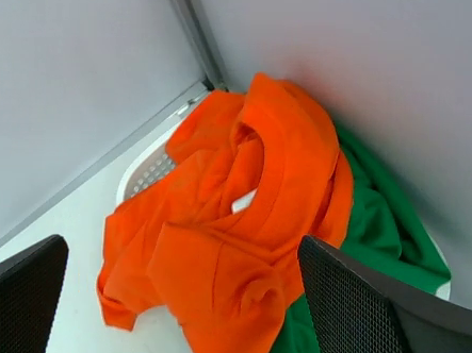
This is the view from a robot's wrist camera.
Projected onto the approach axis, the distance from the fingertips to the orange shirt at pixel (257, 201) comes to 0.133 metres.
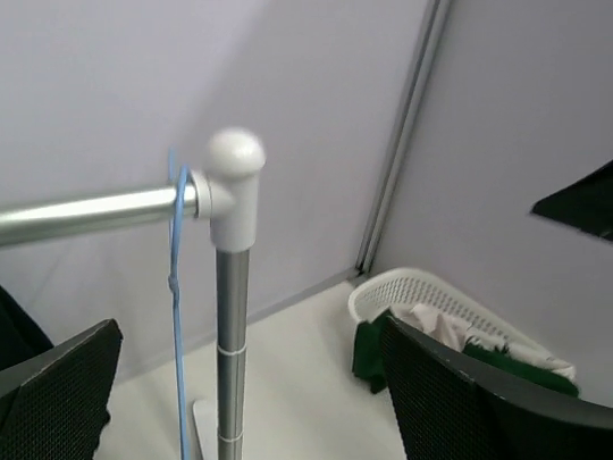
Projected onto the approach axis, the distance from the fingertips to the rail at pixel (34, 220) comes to 0.061 metres.
